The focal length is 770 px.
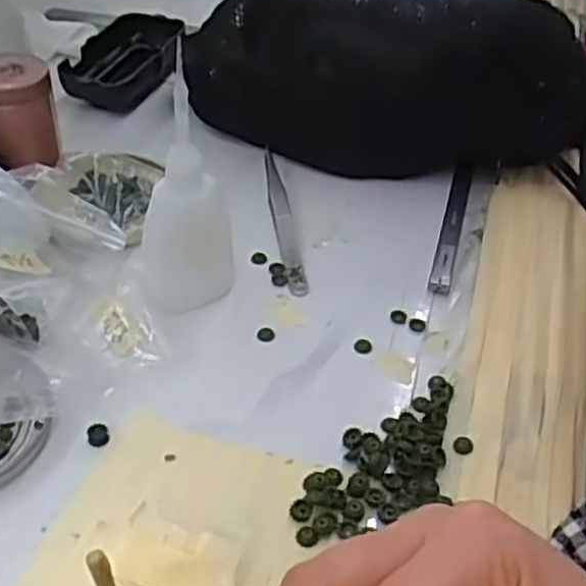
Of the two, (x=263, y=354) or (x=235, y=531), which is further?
(x=263, y=354)

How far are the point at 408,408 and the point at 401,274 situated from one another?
0.288ft

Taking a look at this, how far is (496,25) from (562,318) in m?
0.171

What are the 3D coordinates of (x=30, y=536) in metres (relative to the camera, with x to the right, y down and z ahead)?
(-0.098, 0.091, 0.284)

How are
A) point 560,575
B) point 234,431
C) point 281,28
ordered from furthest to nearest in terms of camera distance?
point 281,28, point 234,431, point 560,575

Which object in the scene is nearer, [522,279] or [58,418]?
[58,418]

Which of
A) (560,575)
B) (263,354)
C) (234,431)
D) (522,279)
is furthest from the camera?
(522,279)

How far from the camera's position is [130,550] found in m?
0.246

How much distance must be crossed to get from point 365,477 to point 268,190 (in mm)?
209

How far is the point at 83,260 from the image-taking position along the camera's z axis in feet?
1.274

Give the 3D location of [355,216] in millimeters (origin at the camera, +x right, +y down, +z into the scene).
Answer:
(36, -44, 446)

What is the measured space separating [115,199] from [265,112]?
12.1 cm

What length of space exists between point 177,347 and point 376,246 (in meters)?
0.131

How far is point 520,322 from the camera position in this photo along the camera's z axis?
0.379 metres

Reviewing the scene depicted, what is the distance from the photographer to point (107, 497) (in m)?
0.297

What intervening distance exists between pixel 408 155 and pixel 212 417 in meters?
0.228

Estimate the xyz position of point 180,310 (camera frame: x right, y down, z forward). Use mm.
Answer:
(-54, 8, 370)

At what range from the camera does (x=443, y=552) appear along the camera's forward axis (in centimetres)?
18.5

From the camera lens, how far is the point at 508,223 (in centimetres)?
44.3

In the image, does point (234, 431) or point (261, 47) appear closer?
point (234, 431)

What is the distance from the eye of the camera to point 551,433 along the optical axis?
326 mm

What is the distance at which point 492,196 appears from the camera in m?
0.461

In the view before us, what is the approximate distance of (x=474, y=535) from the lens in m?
0.186
